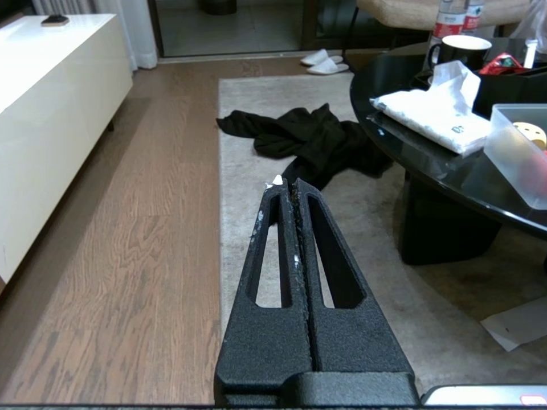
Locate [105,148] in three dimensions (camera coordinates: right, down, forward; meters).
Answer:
(-0.659, -0.219, 1.435)

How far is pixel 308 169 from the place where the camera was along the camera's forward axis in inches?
49.04

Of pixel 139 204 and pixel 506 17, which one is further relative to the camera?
pixel 506 17

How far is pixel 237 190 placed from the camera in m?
1.24

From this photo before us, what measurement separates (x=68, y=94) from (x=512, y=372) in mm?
1287

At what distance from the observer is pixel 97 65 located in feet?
4.11

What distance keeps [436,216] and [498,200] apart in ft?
1.14

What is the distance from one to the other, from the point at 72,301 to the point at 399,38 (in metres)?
2.11

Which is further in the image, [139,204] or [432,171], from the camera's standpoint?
[139,204]

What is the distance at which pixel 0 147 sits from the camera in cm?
75.5

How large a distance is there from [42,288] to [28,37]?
0.80 meters

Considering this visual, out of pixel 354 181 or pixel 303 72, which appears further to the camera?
pixel 303 72

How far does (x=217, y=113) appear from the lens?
5.543ft

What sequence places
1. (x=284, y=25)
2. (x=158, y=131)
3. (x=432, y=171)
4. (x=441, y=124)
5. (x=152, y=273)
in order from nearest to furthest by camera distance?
(x=432, y=171), (x=441, y=124), (x=152, y=273), (x=158, y=131), (x=284, y=25)

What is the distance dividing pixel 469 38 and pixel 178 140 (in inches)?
41.65

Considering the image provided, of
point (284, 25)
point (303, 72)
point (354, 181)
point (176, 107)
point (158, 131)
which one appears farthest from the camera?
point (284, 25)

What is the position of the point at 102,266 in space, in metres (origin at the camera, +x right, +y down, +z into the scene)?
(-0.455, 0.163, 0.970)

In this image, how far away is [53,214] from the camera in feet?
3.69

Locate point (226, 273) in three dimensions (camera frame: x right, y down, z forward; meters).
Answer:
(-0.122, 0.177, 0.957)

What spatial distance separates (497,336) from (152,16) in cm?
222.5

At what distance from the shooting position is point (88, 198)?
119.3 centimetres

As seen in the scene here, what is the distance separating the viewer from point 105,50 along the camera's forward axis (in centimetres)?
132.3

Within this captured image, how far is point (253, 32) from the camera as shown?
278.1 centimetres
